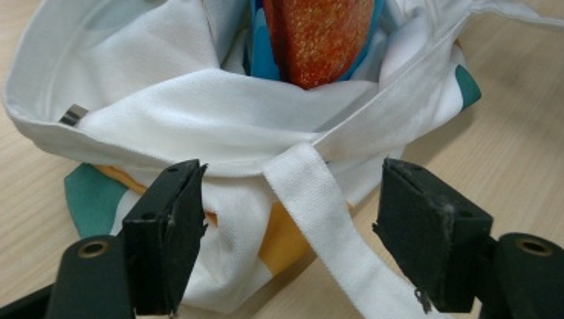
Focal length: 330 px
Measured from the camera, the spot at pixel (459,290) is 7.4 cm away.
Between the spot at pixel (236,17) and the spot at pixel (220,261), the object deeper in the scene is the spot at pixel (236,17).
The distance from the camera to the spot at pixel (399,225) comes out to 9.0 cm.
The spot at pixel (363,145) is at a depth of 16.7 cm.
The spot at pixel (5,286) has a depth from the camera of 14.7 cm.
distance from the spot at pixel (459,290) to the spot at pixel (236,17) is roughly 16.5 cm
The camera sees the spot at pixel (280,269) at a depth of 15.1 cm.
